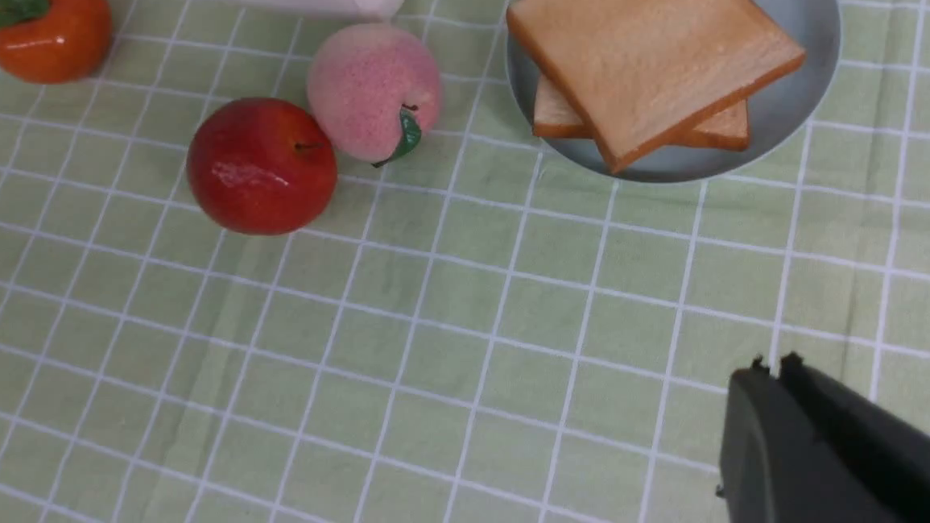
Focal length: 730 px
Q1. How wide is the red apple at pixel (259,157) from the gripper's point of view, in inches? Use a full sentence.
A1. The real width of the red apple at pixel (259,157) is roughly 3.2 in.

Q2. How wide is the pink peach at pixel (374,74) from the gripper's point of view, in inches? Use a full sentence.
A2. The real width of the pink peach at pixel (374,74) is roughly 3.0 in.

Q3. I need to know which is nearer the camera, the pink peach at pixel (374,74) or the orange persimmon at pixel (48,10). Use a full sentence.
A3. Comparing how far the pink peach at pixel (374,74) and the orange persimmon at pixel (48,10) are from the camera, the nearer is the pink peach.

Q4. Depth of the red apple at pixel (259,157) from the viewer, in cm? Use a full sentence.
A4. The depth of the red apple at pixel (259,157) is 40.2 cm.

